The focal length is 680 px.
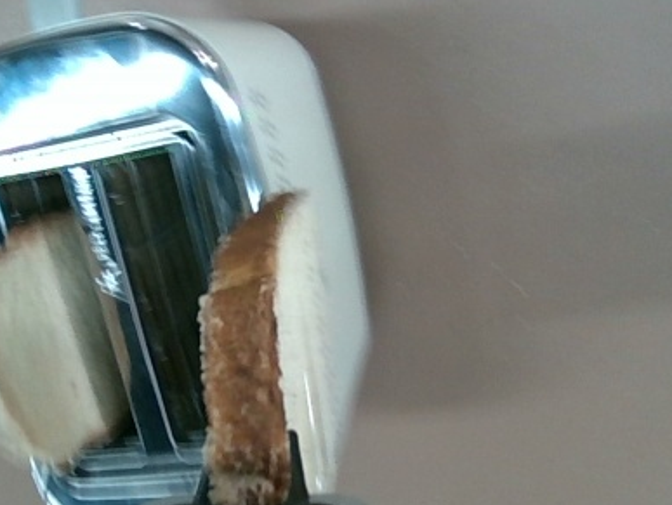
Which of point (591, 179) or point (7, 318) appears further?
point (591, 179)

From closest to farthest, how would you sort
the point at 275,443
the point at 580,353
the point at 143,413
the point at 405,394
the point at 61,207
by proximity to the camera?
the point at 275,443
the point at 61,207
the point at 143,413
the point at 580,353
the point at 405,394

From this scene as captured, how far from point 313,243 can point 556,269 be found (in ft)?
0.62

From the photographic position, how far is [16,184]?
282 millimetres

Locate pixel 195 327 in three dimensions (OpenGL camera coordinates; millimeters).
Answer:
(-62, -33, -296)

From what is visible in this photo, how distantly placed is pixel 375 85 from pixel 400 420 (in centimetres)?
23.8

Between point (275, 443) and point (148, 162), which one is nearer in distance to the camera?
point (275, 443)

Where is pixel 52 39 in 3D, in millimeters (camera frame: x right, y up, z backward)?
(-113, 85, -258)

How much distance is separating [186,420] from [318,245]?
0.10 m

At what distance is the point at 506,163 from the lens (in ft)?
1.39

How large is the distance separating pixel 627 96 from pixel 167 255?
286 mm

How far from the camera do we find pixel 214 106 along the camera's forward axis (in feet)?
0.84

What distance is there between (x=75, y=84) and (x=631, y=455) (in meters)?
0.42

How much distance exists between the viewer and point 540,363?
46.3 cm

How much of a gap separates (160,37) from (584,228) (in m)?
0.29

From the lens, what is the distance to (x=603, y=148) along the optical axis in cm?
41.3

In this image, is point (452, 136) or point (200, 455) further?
point (452, 136)

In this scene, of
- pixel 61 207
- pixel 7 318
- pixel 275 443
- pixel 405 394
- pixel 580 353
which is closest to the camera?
pixel 275 443

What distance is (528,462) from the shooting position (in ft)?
1.60

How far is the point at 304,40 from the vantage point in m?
0.42

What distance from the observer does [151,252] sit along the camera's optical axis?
28.8cm

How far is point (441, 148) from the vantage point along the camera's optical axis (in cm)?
42.7

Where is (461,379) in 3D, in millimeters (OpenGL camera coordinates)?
(86, -87, -476)
